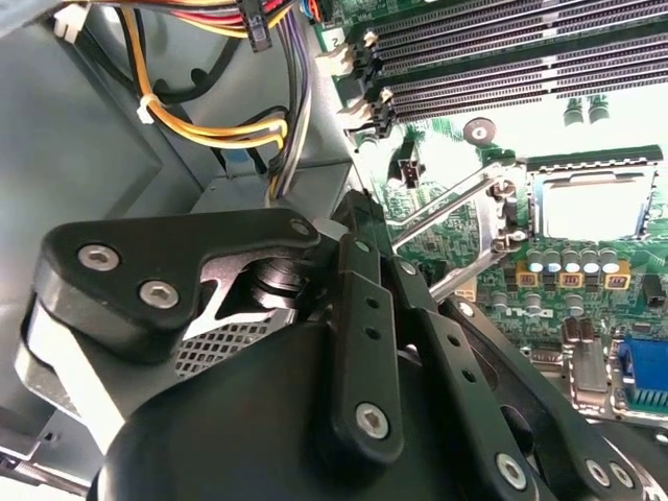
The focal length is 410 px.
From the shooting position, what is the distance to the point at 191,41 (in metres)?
0.17

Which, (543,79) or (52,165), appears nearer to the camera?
(543,79)

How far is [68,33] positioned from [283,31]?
0.10 metres

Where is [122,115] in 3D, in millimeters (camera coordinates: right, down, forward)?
(-100, -63, 194)

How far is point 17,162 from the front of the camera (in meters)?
0.15

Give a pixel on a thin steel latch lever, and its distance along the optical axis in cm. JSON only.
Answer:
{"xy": [443, 208], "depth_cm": 18.4}

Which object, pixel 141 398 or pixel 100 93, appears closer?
pixel 141 398

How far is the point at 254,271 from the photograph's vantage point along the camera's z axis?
113mm

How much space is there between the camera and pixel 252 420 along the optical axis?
0.203ft

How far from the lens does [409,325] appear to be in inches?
4.18

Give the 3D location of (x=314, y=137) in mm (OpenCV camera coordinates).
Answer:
(-8, -51, 190)

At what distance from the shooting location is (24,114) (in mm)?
155

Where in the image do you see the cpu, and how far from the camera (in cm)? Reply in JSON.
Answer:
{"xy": [590, 208], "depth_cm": 15.6}

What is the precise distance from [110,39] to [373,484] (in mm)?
201

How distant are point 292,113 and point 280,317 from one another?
8.2 centimetres

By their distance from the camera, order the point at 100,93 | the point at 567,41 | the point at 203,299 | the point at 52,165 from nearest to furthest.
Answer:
the point at 203,299
the point at 567,41
the point at 52,165
the point at 100,93

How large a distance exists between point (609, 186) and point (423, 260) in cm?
9.5

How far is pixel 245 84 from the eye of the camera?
18.0cm

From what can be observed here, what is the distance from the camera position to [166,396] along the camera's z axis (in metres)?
0.06
